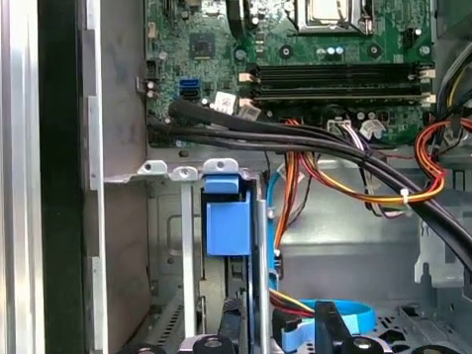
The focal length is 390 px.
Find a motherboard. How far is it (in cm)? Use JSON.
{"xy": [280, 20], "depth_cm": 33.4}
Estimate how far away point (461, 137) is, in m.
0.306
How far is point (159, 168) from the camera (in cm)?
19.2
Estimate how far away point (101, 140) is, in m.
0.185
